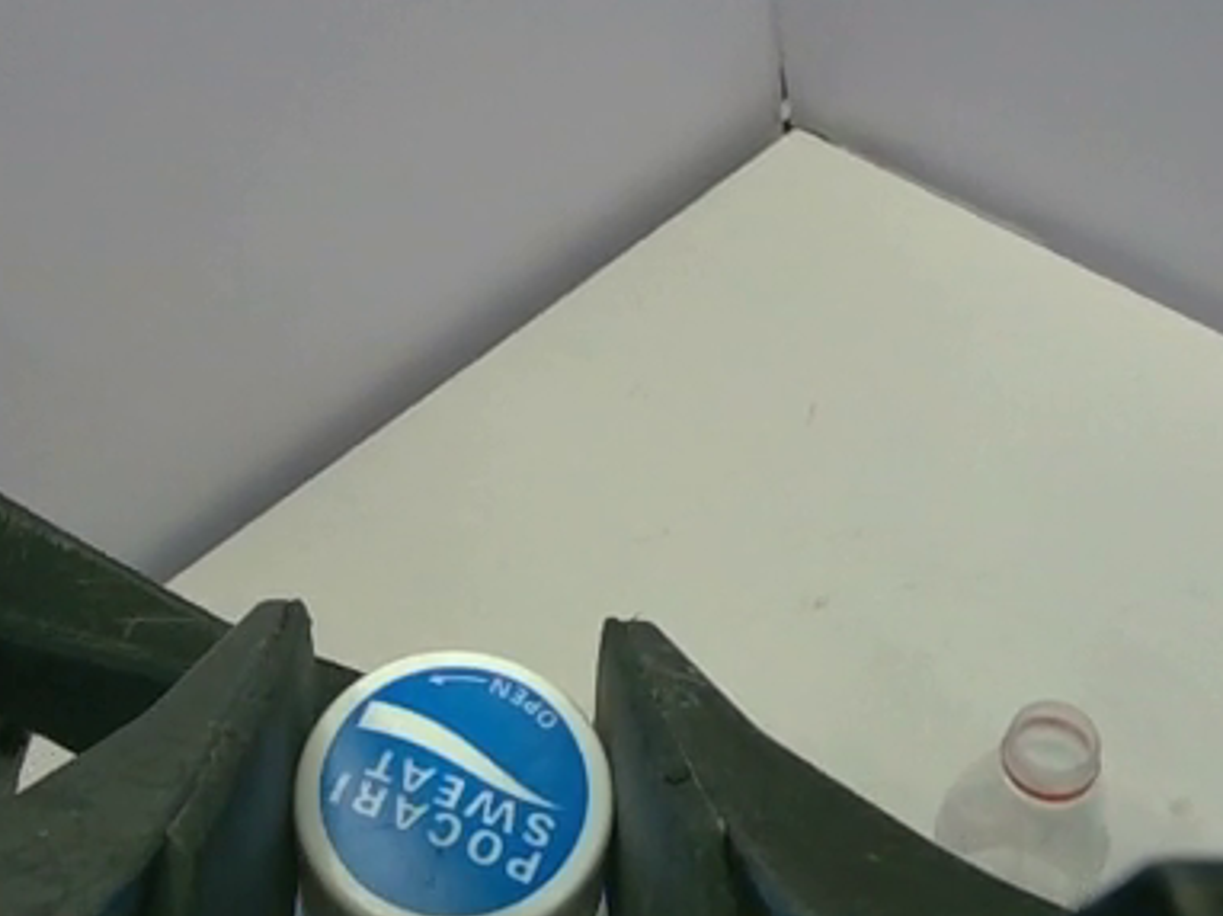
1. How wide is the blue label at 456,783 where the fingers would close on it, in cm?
roughly 2.3 cm
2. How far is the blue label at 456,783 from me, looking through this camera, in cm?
roughly 12.6 cm
